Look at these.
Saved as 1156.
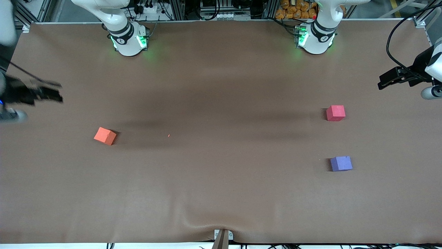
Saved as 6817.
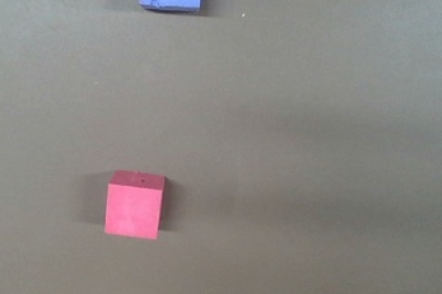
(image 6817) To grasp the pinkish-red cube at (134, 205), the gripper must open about 6 centimetres.
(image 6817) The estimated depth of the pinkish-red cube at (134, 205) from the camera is 55 centimetres.
